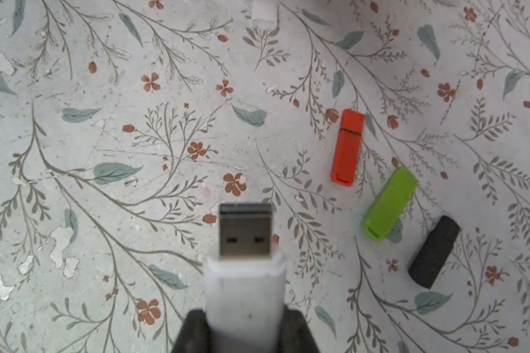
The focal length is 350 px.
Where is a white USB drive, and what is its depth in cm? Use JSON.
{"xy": [246, 260], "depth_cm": 8.2}
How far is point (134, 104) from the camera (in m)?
0.25
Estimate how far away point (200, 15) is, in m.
0.27
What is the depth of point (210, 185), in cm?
24.9
